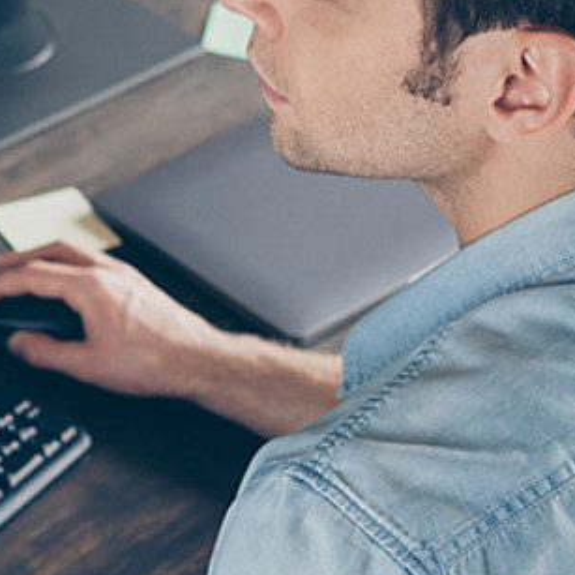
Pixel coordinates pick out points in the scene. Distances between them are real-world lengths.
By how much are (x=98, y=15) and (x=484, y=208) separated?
0.73 meters

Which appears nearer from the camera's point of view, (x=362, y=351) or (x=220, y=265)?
(x=362, y=351)

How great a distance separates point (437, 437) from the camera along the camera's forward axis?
0.86 m

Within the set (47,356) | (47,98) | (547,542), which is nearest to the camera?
(547,542)

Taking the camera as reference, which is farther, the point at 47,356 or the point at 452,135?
the point at 47,356

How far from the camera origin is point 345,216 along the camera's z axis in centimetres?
147

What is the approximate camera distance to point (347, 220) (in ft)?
4.82

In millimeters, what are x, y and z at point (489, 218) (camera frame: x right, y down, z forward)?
(118, -41, 1049)

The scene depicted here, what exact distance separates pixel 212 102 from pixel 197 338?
0.36m

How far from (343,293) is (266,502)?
562 millimetres

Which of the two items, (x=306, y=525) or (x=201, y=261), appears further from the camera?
(x=201, y=261)

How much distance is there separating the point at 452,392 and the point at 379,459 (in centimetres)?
6

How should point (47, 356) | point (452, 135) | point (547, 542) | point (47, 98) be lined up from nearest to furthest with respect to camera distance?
point (547, 542) → point (452, 135) → point (47, 356) → point (47, 98)

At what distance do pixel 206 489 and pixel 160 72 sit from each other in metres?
0.51

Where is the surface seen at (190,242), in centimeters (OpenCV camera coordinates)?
(-8, -4, 143)

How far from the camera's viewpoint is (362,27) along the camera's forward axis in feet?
3.33

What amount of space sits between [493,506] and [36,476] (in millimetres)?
469

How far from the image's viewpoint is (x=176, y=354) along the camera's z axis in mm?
1292

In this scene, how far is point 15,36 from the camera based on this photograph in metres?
1.63

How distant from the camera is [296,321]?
4.51 ft

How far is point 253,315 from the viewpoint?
138 centimetres

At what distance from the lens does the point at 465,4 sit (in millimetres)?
960

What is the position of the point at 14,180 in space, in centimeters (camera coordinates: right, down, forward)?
(-23, -9, 148)
